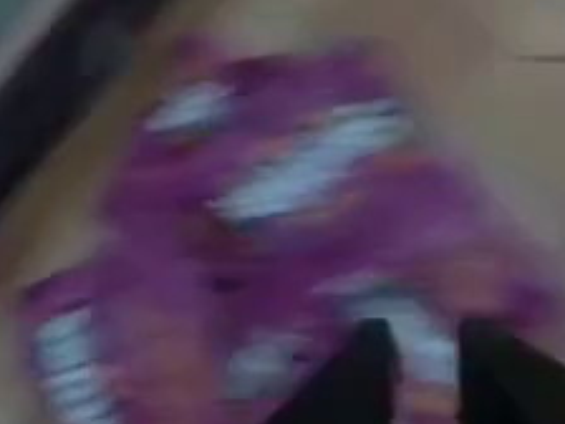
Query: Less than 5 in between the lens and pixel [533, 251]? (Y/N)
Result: N.
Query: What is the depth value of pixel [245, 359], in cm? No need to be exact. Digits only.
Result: 24
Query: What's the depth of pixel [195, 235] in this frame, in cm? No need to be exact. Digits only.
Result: 25
